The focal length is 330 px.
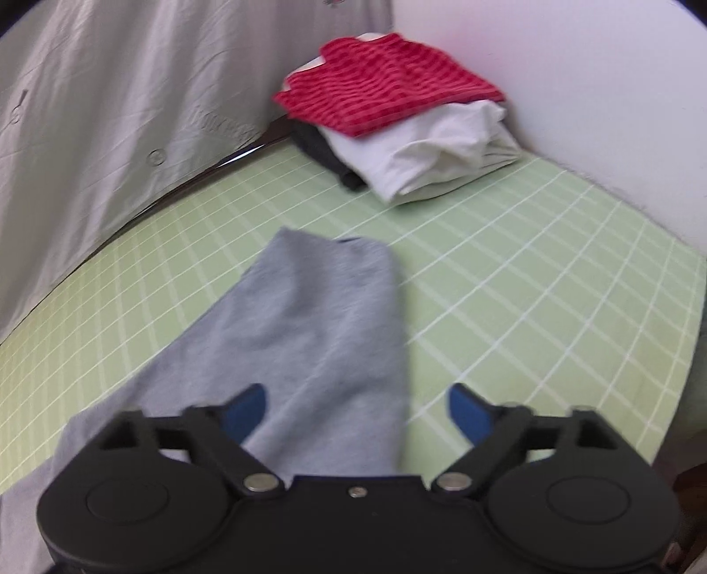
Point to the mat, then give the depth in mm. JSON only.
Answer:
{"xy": [530, 283], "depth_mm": 259}

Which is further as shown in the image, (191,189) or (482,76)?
(191,189)

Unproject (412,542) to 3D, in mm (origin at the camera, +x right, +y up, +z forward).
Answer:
(8, -37, 41)

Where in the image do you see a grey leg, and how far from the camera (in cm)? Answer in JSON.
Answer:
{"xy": [318, 327], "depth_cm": 25.2}

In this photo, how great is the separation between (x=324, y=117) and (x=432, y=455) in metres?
0.364

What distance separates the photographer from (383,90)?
309 millimetres

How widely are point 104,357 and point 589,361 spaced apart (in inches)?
17.74

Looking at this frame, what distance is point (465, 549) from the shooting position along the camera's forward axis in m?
0.039

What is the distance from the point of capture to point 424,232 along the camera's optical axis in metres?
0.315

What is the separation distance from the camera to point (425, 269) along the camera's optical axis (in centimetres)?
28.4

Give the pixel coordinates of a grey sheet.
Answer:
(111, 111)

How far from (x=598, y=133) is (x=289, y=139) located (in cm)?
50.1

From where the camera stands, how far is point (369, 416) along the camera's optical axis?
0.205 metres

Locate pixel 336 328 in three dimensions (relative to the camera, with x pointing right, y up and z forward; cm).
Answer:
(-2.0, -1.6, 25.1)

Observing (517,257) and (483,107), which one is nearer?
(517,257)

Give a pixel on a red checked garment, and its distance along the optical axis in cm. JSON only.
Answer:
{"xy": [385, 93], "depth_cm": 30.8}

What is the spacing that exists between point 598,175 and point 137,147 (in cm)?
65.5

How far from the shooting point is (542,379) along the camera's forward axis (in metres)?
0.204

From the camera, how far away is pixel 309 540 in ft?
0.137

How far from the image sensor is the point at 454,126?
1.043 ft

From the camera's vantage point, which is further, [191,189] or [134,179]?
[191,189]
